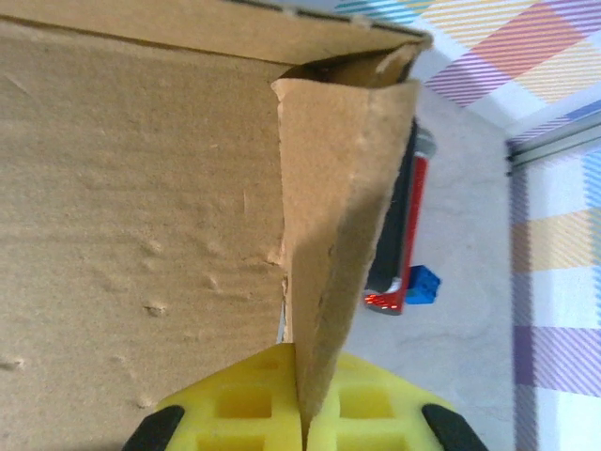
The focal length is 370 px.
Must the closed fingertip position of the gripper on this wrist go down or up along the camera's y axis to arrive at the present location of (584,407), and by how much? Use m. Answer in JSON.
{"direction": "down", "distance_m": 0.204}

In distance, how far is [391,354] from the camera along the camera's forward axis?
0.411 m

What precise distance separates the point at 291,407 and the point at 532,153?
0.704 metres

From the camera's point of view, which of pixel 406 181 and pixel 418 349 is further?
pixel 418 349

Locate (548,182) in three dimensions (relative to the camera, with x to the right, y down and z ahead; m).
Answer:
(0.422, -0.073, 0.610)

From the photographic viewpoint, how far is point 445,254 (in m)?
0.486

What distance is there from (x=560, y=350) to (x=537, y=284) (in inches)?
4.07

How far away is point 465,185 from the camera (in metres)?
0.534

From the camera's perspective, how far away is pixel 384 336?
16.20 inches

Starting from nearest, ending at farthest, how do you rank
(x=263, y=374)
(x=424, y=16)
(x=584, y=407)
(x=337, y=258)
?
(x=337, y=258)
(x=263, y=374)
(x=424, y=16)
(x=584, y=407)

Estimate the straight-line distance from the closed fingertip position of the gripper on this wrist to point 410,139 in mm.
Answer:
355

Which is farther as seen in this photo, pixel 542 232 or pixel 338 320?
pixel 542 232

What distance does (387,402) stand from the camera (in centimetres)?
6.7

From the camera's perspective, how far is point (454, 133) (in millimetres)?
547

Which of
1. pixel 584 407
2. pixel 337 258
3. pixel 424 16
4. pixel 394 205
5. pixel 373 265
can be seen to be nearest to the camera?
pixel 337 258

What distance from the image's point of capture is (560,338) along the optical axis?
53.3 cm

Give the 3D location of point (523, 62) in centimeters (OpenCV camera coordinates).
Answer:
(29.5, -21.3, 47.4)

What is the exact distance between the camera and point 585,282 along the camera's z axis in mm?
524

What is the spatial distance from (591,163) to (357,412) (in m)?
0.671

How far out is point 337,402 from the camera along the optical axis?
0.066m

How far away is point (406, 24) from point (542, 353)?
0.505 metres

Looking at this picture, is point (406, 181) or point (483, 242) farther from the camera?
point (483, 242)

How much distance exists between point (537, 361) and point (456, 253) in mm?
228

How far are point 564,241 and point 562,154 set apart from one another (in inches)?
5.72

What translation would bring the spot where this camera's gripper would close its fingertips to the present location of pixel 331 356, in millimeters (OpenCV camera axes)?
(4, -14, -33)

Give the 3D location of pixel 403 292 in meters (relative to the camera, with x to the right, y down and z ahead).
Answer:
(0.113, 0.069, 0.388)

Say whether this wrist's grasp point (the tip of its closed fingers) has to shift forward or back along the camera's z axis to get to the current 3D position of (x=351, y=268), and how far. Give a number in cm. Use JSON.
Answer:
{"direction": "back", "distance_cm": 3.9}
